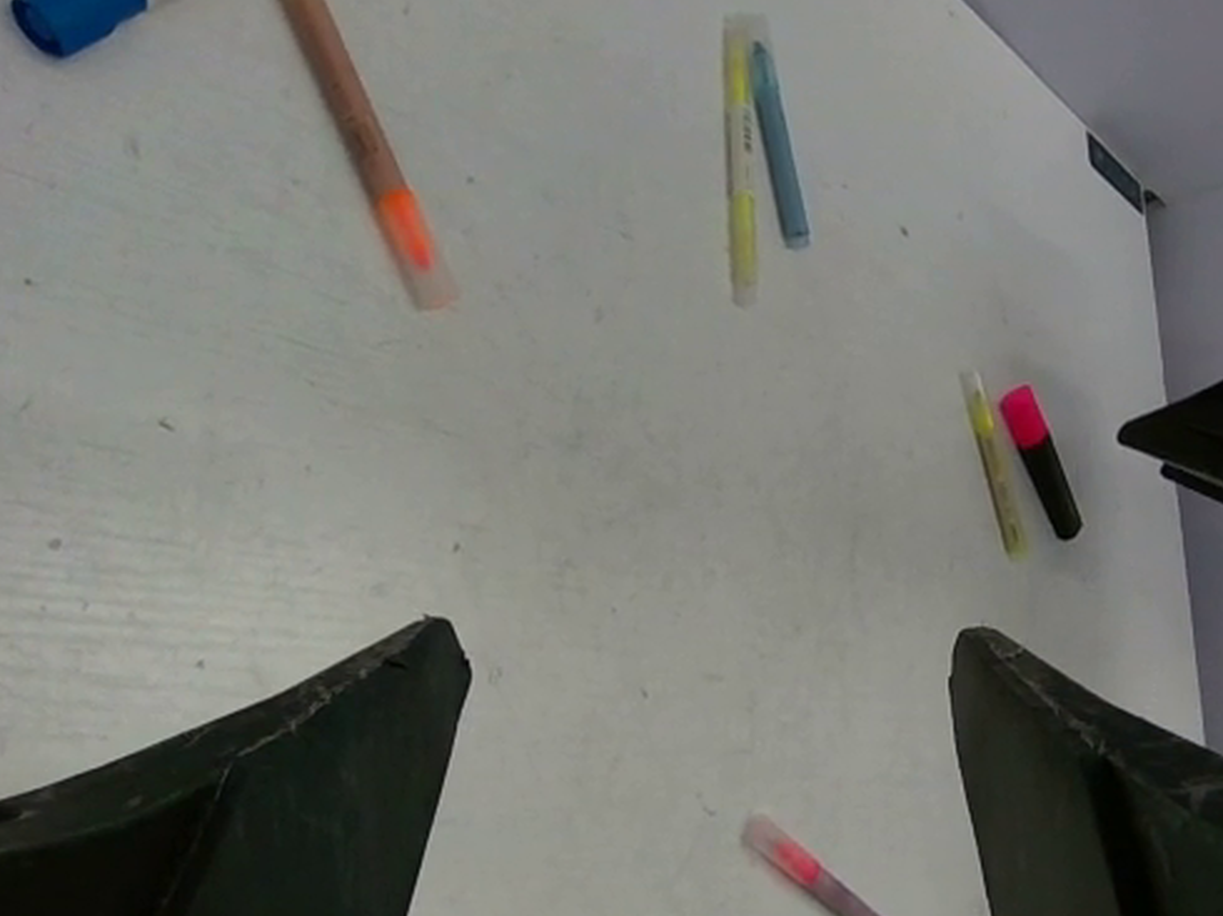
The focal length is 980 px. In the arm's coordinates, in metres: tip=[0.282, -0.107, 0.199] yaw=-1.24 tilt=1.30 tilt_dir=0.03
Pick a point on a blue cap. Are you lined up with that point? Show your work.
Blue cap: pixel (81, 1)
Where the gripper would land if it went straight down: (234, 727)
Gap right in the image ≈ -0.074 m
Gap up in the image ≈ 0.187 m
Image right, in the arm's axes = (cos(yaw), sin(yaw)) = (cos(-1.24), sin(-1.24)) = (0.325, -0.946)
Image up, in the arm's axes = (-sin(yaw), cos(yaw)) = (0.946, 0.325)
Move = gap right × image right + gap up × image up = -0.074 × (0.325, -0.946) + 0.187 × (0.946, 0.325) = (0.153, 0.131) m
Target = tip + move = (0.282, -0.107) + (0.153, 0.131) = (0.435, 0.024) m
Distance to move = √(0.153² + 0.131²) = 0.201 m
Lined up (within 0.02 m)? 0.201 ≥ 0.02, so no
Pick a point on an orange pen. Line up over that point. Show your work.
Orange pen: pixel (355, 143)
Where the gripper would land if it went straight down: (234, 727)
Gap right in the image ≈ 0.006 m
Gap up in the image ≈ 0.190 m
Image right, in the arm's axes = (cos(yaw), sin(yaw)) = (cos(-1.24), sin(-1.24)) = (0.325, -0.946)
Image up, in the arm's axes = (-sin(yaw), cos(yaw)) = (0.946, 0.325)
Move = gap right × image right + gap up × image up = 0.006 × (0.325, -0.946) + 0.190 × (0.946, 0.325) = (0.182, 0.056) m
Target = tip + move = (0.282, -0.107) + (0.182, 0.056) = (0.464, -0.051) m
Distance to move = √(0.182² + 0.056²) = 0.190 m
Lined up already (within 0.02 m)? 0.190 ≥ 0.02, so no
